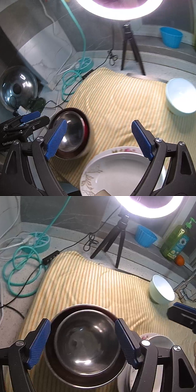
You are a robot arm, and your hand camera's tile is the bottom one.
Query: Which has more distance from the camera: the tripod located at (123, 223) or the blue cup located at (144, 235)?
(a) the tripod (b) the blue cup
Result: b
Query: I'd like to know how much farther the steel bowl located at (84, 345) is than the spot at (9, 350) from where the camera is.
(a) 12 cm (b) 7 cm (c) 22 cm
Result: a
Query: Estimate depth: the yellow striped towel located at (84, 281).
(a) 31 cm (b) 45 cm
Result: a
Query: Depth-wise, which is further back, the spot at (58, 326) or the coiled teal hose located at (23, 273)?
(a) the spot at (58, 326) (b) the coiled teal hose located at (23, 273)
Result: b
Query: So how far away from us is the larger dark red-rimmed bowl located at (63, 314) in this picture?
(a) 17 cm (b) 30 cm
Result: a
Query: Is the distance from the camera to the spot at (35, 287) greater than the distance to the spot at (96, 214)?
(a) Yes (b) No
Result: b
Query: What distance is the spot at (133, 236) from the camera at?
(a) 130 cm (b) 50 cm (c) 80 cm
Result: b
